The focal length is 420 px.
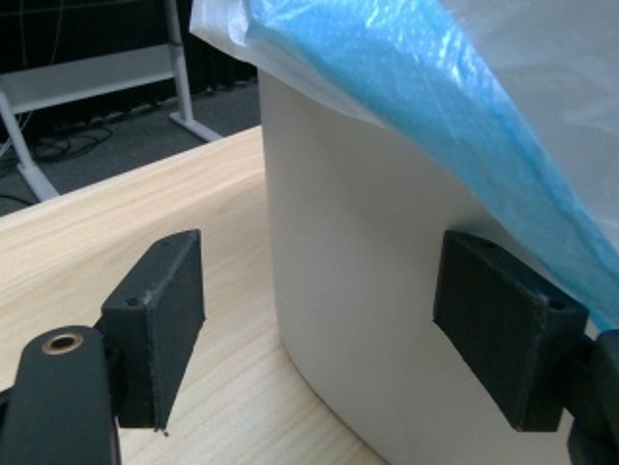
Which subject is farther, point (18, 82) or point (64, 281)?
point (18, 82)

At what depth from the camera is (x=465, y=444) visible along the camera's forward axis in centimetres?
13.3

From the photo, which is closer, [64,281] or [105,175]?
[64,281]

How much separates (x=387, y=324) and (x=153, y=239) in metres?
0.220

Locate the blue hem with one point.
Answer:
[455,124]

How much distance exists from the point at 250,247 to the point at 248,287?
1.66 inches

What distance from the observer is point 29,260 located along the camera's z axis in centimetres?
28.2

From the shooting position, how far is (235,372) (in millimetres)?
218

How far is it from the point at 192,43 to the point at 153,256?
2431mm

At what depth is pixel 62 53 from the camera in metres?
1.707

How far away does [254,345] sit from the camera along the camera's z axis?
0.233 metres

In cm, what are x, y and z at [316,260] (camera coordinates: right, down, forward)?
(0.2, 1.1, 16.1)

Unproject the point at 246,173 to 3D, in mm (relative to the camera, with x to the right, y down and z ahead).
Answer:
(-59, -55, 389)

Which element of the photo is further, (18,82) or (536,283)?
(18,82)

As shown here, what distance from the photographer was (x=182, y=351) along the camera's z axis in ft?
0.281

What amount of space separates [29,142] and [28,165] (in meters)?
0.334

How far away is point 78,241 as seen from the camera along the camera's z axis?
0.302 m

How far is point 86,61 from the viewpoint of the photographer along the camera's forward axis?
1.673m
